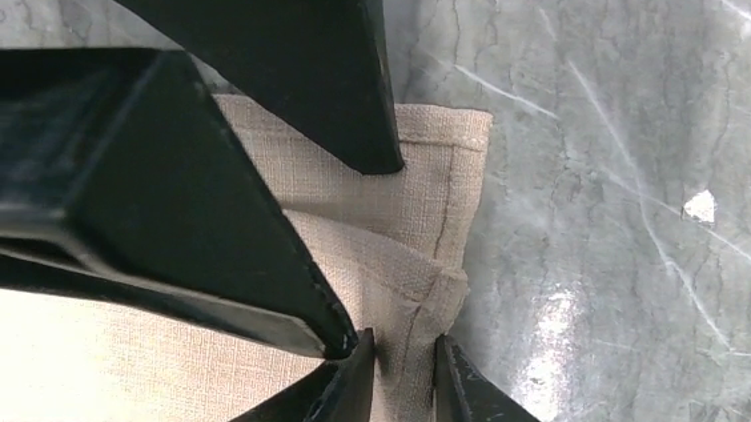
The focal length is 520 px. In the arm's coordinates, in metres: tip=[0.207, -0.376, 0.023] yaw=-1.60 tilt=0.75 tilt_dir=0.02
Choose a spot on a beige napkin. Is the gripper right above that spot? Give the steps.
Beige napkin: at (81, 361)
Going straight down, the gripper lands at: (405, 341)
Offset right in the image ~ -0.103 m
Offset up in the image ~ -0.010 m
Image right, in the arm's axes = (cos(yaw), sin(yaw)) = (cos(-1.60), sin(-1.60)) = (-0.029, -1.000)
Image up, in the arm's axes = (-sin(yaw), cos(yaw)) = (1.000, -0.029)
Move = offset right * image right + offset up * image up = -0.103 * (-0.029, -1.000) + (-0.010) * (1.000, -0.029) = (-0.007, 0.103) m
Target = tip + move = (0.207, -0.376) + (-0.007, 0.103) = (0.200, -0.273) m
Length of the move = sqrt((-0.007)**2 + 0.103**2) = 0.103 m
Lined up (within 0.02 m)? 0.103 >= 0.02, so no
